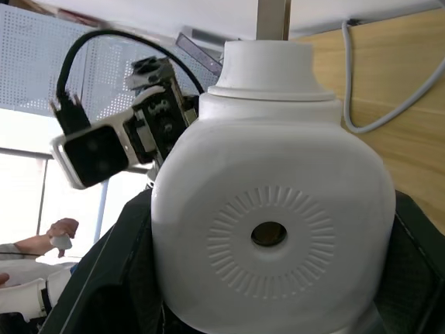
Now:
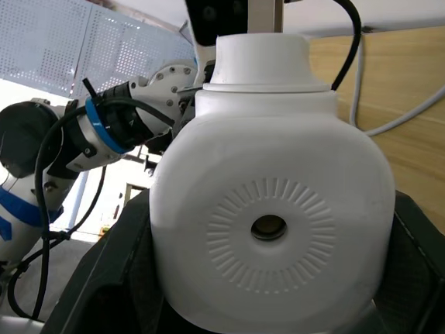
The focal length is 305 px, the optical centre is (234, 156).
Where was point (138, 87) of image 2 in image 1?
moved
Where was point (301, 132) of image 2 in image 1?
moved
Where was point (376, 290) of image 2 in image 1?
on the gripper
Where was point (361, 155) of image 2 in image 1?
moved
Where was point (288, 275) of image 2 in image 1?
moved
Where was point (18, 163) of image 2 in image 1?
moved
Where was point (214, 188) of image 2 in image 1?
moved
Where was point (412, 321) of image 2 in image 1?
on the gripper
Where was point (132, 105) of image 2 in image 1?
moved
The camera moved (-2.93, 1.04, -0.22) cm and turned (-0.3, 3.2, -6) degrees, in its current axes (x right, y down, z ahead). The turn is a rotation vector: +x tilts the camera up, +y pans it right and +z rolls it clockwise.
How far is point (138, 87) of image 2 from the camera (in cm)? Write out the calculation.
Match in image 1: it moved, so can't triangulate
Depth ≈ 27.5 cm
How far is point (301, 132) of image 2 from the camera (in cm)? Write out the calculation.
Match in image 1: it moved, so can't triangulate
Depth ≈ 6.6 cm
